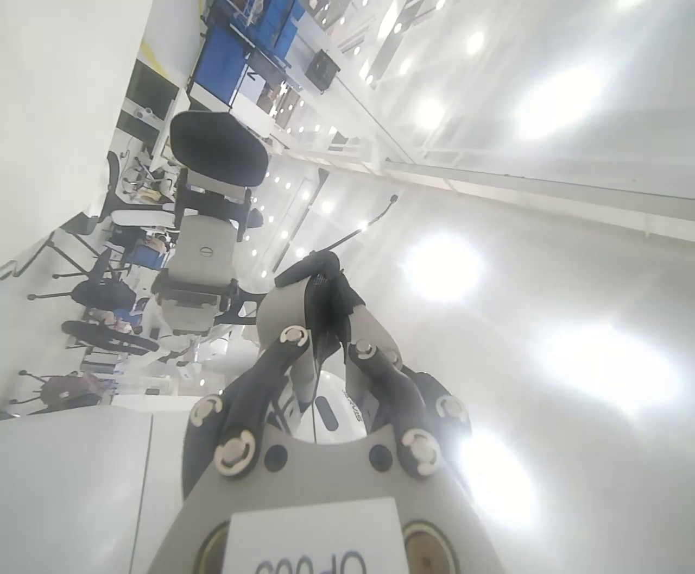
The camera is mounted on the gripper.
How far is the spot at (518, 430) from me, looking through this camera, in feet? Roughly is fine. Answer: Approximately 11 ft.
From the camera's point of view, how much farther is the spot at (551, 177) than the spot at (72, 102), in feet? Roughly is fine. Answer: Approximately 10 ft.
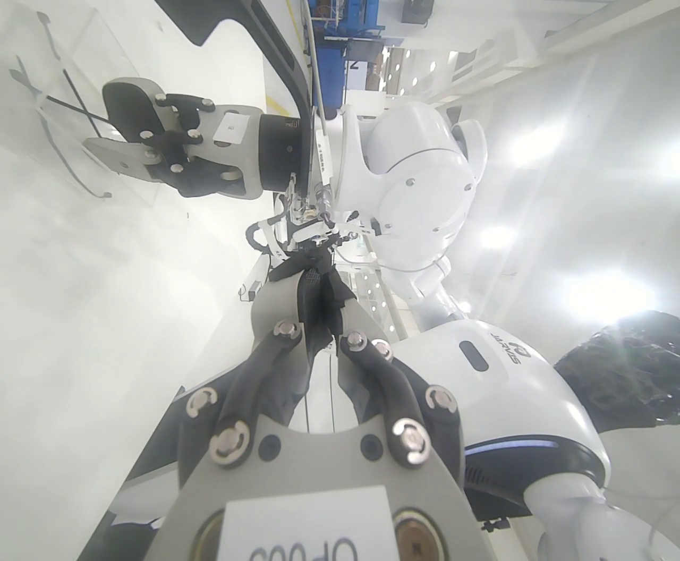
From the camera's point of view, how much farther is the spot at (496, 202) than the box at (59, 69), in feet? Roughly is fine. Answer: Approximately 14 ft.
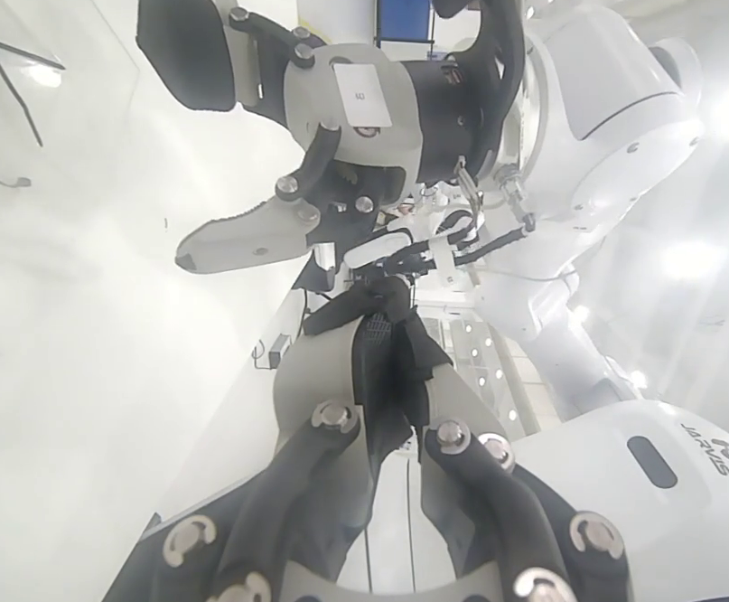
From the camera's point of view, how much farther is the spot at (715, 69) than the spot at (546, 574), in feet? Roughly is fine. Answer: Approximately 13 ft.
